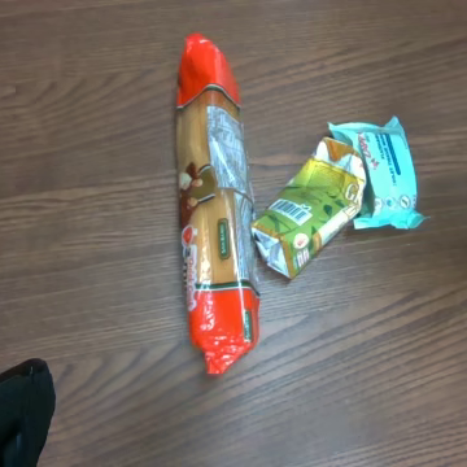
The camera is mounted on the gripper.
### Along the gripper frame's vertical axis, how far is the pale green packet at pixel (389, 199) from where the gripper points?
69 mm down

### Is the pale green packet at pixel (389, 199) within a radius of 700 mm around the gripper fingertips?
Yes

